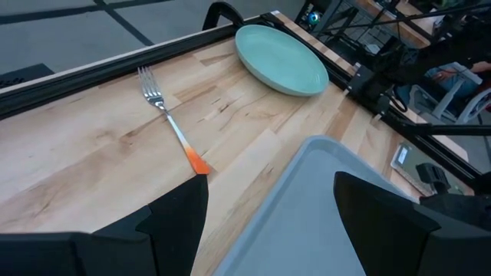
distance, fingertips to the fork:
351 mm
